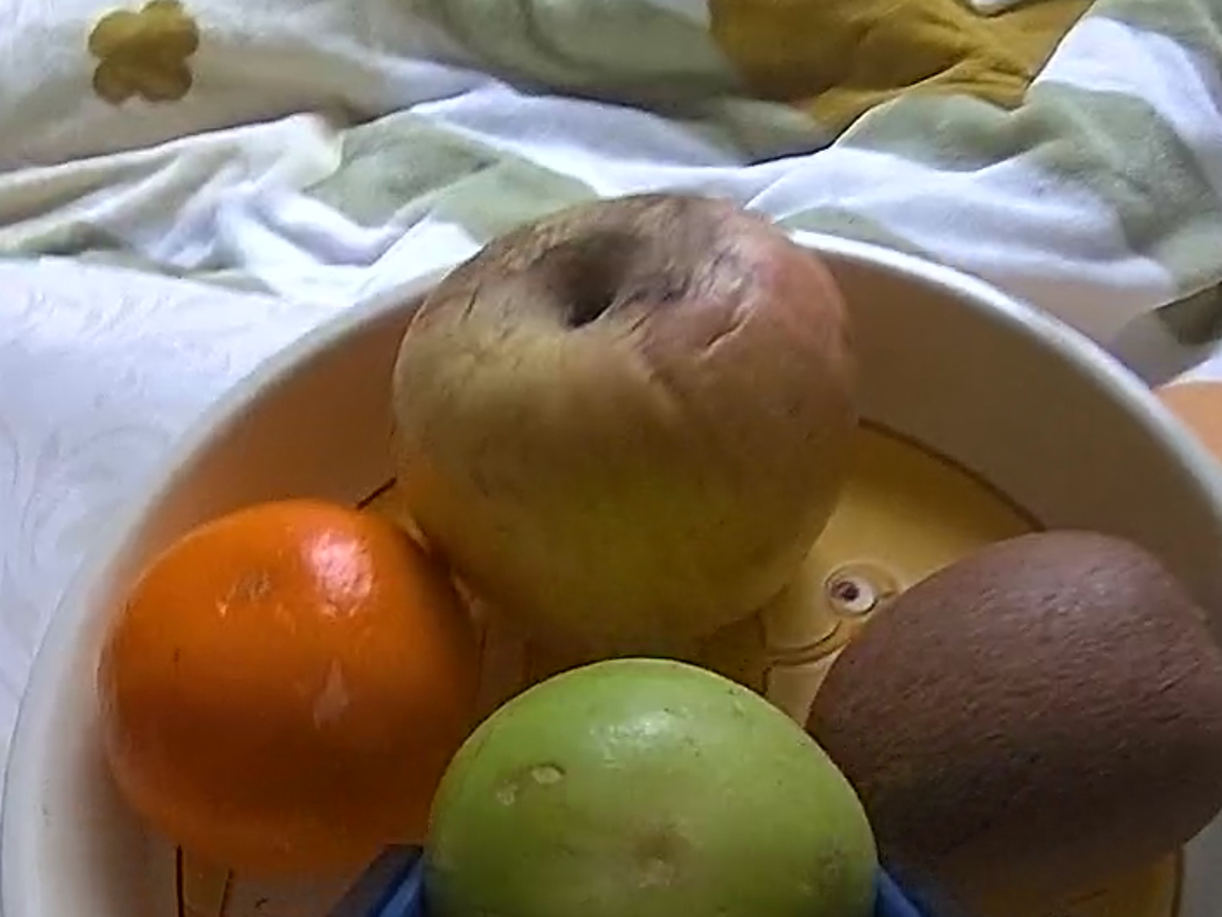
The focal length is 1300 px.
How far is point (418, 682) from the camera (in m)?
0.175
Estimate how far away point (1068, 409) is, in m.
0.209
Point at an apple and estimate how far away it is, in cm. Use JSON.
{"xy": [626, 390], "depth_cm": 17.0}
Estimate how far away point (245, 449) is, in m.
0.216
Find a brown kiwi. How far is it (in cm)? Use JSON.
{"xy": [1040, 718], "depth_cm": 16.4}
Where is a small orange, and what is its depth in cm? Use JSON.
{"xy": [290, 664], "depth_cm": 16.9}
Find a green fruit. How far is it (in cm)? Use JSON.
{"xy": [645, 860], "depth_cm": 11.5}
